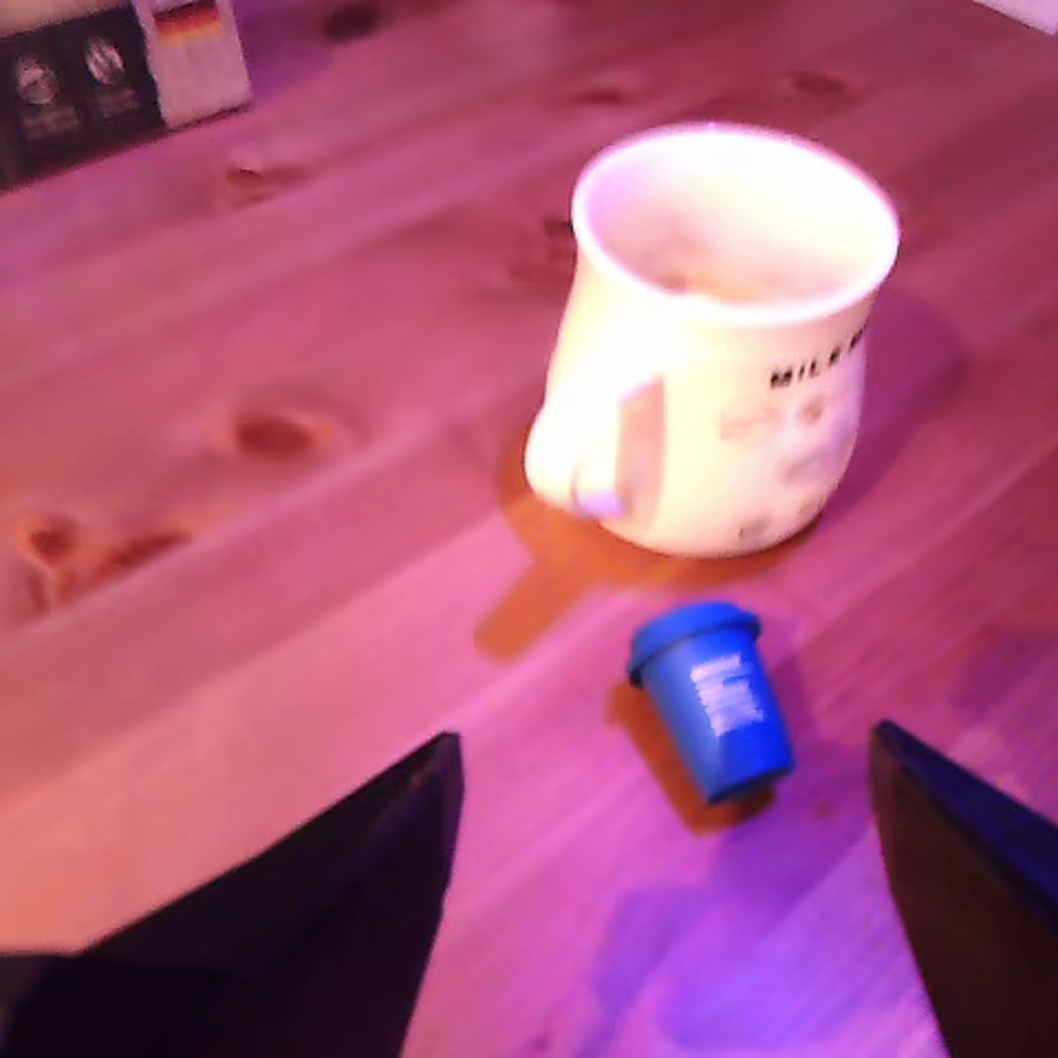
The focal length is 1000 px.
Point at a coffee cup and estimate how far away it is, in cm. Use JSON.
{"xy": [715, 331], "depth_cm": 22.9}
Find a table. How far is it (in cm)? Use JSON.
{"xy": [243, 574], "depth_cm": 28.0}
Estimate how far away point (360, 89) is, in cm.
45.4
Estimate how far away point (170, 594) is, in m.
0.274
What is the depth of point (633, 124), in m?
0.453
